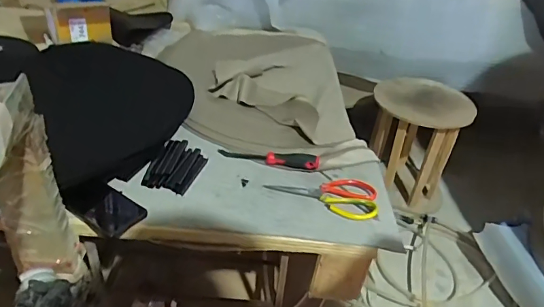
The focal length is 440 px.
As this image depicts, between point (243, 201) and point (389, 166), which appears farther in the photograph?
point (389, 166)

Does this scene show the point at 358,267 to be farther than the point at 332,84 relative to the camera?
No

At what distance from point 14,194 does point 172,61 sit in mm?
663

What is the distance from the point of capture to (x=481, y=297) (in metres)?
1.223

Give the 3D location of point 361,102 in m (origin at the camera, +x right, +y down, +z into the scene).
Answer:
(0.328, -0.187, 1.618)

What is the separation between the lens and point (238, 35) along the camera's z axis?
1.415 metres

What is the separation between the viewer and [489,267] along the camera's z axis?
127.7 centimetres

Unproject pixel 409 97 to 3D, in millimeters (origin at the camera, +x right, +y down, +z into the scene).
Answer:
(419, -170, 1344)

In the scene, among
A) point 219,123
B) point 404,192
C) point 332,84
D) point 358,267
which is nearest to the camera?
point 358,267

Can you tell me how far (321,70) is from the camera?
1263 mm

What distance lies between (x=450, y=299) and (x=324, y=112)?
626mm

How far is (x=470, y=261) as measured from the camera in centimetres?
132.0

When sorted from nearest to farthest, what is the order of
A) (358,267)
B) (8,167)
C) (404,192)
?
(8,167)
(358,267)
(404,192)

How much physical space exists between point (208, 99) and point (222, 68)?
0.164 meters

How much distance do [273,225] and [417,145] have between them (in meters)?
1.158

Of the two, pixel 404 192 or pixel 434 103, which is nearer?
pixel 434 103

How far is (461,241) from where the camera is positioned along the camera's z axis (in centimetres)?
139.1

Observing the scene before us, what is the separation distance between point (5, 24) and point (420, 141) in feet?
4.956

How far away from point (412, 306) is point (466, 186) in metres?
0.634

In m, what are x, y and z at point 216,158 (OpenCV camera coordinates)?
(-0.109, 0.011, 0.867)

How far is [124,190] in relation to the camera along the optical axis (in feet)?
2.456

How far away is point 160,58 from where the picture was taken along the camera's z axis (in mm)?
1130

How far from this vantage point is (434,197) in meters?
1.495
